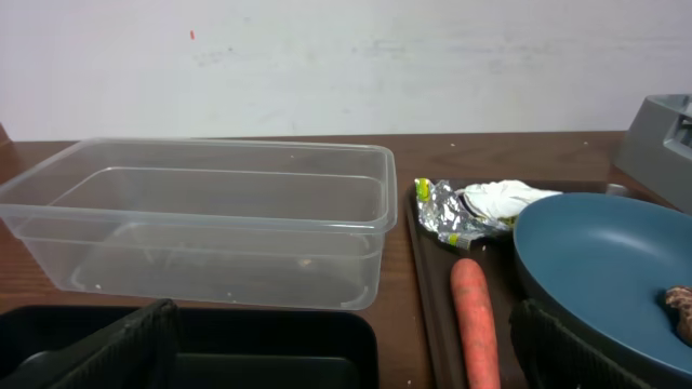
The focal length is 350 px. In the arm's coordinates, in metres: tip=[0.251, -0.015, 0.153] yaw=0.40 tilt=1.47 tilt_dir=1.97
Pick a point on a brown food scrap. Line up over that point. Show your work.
Brown food scrap: pixel (676, 293)
Going straight down, the gripper lands: below the image
Gap right in the image ≈ 0.267 m
Gap up in the image ≈ 0.137 m
Image right, in the arm's axes = (cos(yaw), sin(yaw)) = (cos(0.40), sin(0.40)) = (0.921, 0.389)
Image up, in the arm's axes = (-sin(yaw), cos(yaw)) = (-0.389, 0.921)
Move = gap right * image right + gap up * image up = 0.267 * (0.921, 0.389) + 0.137 * (-0.389, 0.921) = (0.193, 0.230) m
New position = tip + move = (0.251, -0.015) + (0.193, 0.230) = (0.444, 0.215) m
Length of the move = sqrt(0.193^2 + 0.230^2) = 0.300 m
Already lined up (within 0.02 m)? 0.300 >= 0.02, so no
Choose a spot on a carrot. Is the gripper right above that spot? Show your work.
Carrot: pixel (469, 286)
Going straight down, the gripper lands: below the image
Gap right in the image ≈ 0.099 m
Gap up in the image ≈ 0.139 m
Image right, in the arm's axes = (cos(yaw), sin(yaw)) = (cos(0.40), sin(0.40)) = (0.921, 0.389)
Image up, in the arm's axes = (-sin(yaw), cos(yaw)) = (-0.389, 0.921)
Move = gap right * image right + gap up * image up = 0.099 * (0.921, 0.389) + 0.139 * (-0.389, 0.921) = (0.037, 0.167) m
New position = tip + move = (0.251, -0.015) + (0.037, 0.167) = (0.288, 0.152) m
Length of the move = sqrt(0.037^2 + 0.167^2) = 0.171 m
Lined up (within 0.02 m)? 0.171 >= 0.02, so no
